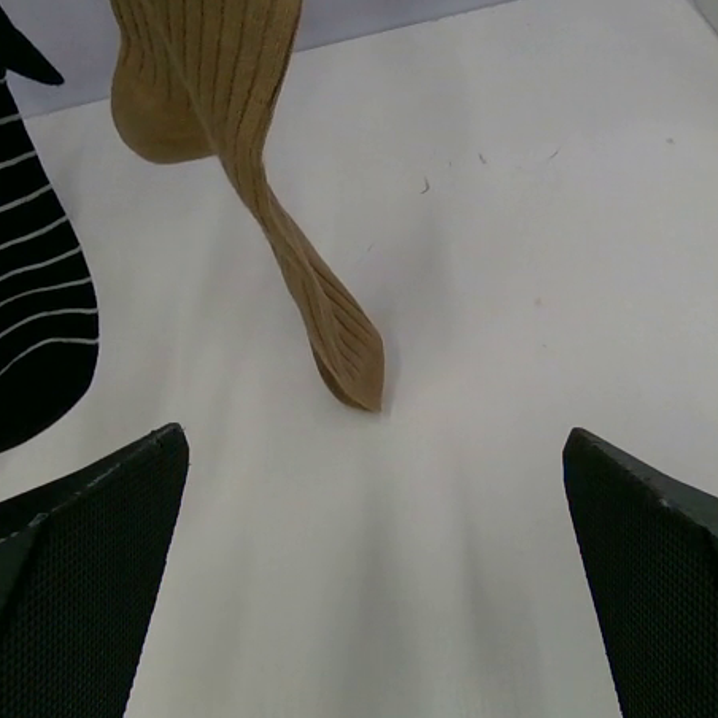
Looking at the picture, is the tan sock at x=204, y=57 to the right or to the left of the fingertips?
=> left
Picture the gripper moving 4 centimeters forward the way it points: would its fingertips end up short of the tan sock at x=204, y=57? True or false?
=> True
